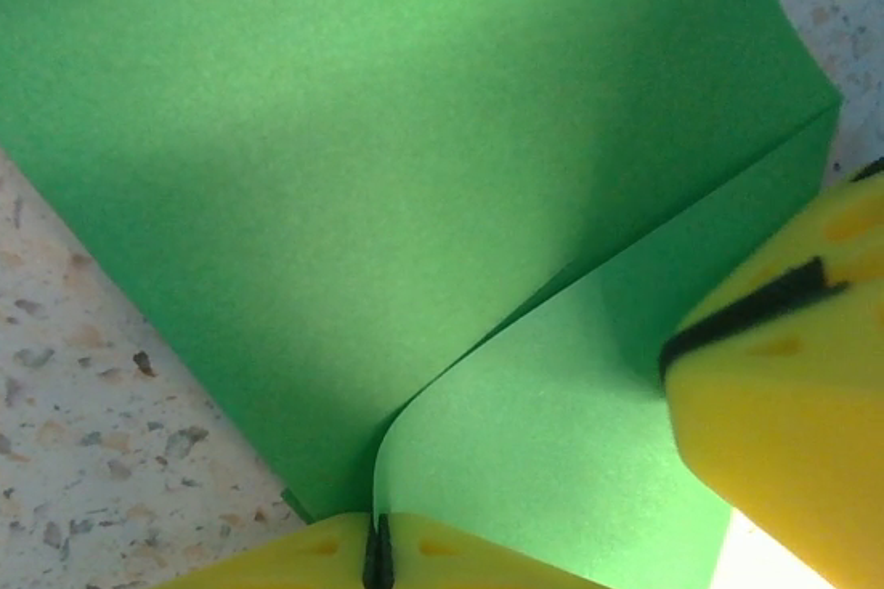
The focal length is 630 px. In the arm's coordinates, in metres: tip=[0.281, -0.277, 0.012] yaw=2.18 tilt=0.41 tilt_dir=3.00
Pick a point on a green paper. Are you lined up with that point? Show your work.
Green paper: at (329, 145)
Where the gripper would land: (378, 542)
Offset right in the picture ≈ -0.007 m
Offset up in the picture ≈ 0.057 m
Picture right, in the arm's axes = (cos(yaw), sin(yaw)) = (cos(2.18), sin(2.18)) = (-0.572, 0.820)
Picture up, in the arm's axes = (-sin(yaw), cos(yaw)) = (-0.820, -0.572)
Move = offset right × picture right + offset up × picture up = -0.007 × (-0.572, 0.820) + 0.057 × (-0.820, -0.572) = (-0.043, -0.038) m
Goal = tip + move = (0.281, -0.277) + (-0.043, -0.038) = (0.238, -0.315) m
Length of the move = √((-0.043)² + (-0.038)²) = 0.057 m
Lined up (within 0.02 m)? 0.057 ≥ 0.02, so no
